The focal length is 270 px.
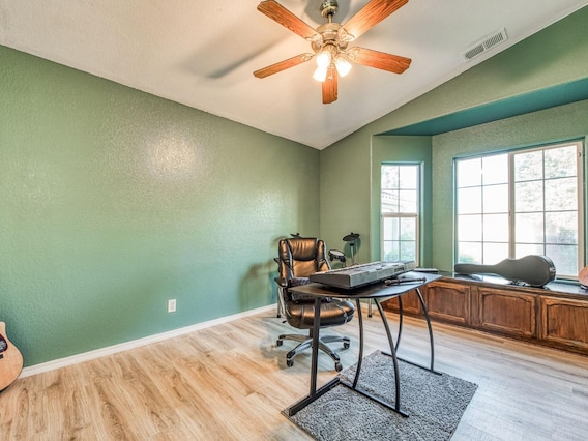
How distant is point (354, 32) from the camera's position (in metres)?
1.78

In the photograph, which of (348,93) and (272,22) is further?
(348,93)

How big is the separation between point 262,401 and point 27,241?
2.19 metres

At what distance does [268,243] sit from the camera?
3.75 m

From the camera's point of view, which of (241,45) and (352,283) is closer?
(352,283)

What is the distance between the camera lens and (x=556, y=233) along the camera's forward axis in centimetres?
298

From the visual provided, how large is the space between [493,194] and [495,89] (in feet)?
4.25

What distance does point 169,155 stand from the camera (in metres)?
2.84

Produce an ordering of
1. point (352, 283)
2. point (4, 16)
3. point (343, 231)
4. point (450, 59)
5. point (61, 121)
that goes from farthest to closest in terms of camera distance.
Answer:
point (343, 231) → point (450, 59) → point (61, 121) → point (4, 16) → point (352, 283)

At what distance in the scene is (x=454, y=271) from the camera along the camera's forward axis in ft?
11.0

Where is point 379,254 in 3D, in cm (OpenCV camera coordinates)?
(121, 48, 380)

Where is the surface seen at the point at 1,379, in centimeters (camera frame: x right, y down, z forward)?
(-199, 108, 183)

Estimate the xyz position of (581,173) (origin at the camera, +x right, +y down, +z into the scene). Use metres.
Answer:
(3.00, -0.49, 2.81)

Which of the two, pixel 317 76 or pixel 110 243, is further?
pixel 110 243

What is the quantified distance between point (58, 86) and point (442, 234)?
14.6 feet

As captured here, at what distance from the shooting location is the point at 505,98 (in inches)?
107

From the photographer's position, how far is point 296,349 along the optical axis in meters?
2.30

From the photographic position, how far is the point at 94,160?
2399 mm

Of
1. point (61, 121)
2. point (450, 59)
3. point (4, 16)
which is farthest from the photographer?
point (450, 59)

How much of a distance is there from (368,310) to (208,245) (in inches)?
88.8

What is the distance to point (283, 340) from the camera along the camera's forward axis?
8.71ft

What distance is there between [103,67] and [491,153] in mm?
4321

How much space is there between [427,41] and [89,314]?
394 centimetres
